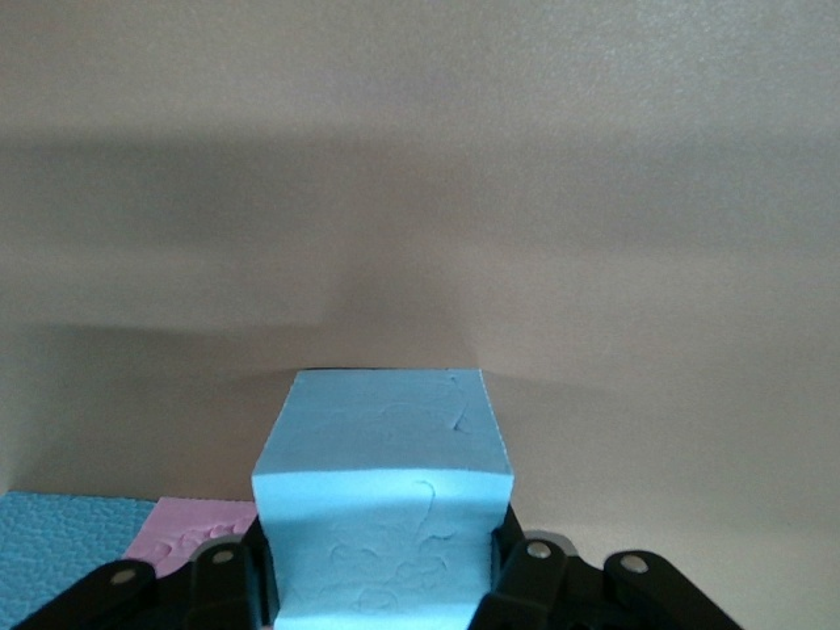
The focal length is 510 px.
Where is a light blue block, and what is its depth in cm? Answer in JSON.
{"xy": [383, 475], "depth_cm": 11.6}
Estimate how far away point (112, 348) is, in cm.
16.8
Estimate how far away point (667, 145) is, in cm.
14.1
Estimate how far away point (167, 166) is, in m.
0.14
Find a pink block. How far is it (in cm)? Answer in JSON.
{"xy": [179, 524], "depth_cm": 18.2}
